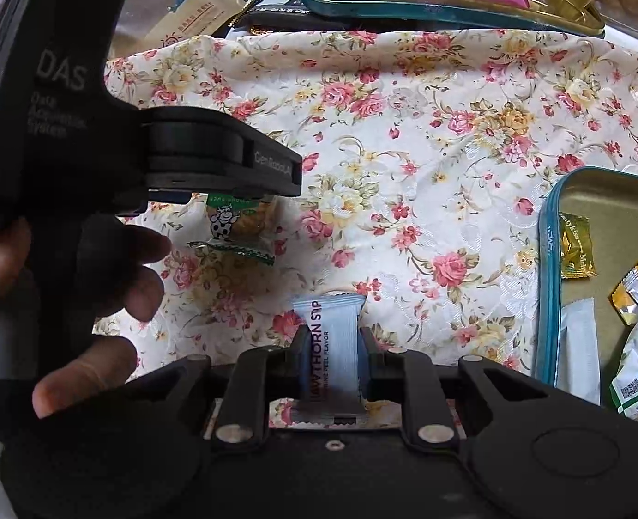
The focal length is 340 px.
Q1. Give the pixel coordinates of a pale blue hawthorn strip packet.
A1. (331, 355)

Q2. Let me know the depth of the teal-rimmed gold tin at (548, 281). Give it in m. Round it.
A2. 0.17 metres.

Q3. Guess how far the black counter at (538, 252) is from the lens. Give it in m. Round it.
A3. I can't find the black counter in this picture.

